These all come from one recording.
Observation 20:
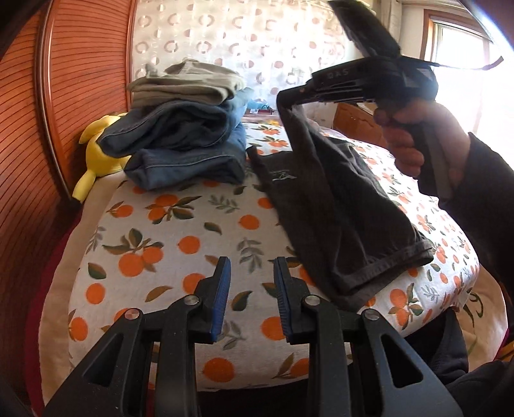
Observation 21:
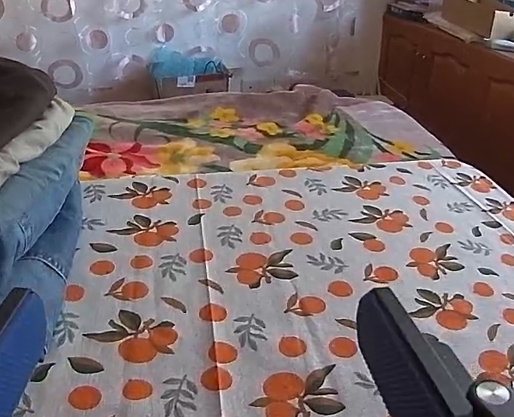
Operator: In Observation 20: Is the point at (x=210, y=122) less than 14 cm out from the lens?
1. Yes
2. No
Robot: 2
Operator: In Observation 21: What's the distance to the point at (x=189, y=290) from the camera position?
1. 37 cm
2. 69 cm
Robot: 1
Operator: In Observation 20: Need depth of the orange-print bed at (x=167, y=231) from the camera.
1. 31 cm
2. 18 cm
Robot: 2
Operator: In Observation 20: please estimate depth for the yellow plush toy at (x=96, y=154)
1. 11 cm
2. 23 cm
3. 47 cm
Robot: 3
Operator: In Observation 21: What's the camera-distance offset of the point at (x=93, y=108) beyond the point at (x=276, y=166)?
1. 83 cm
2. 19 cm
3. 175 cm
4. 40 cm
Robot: 2
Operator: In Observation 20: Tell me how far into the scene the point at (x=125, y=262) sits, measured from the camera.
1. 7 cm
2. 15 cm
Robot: 2
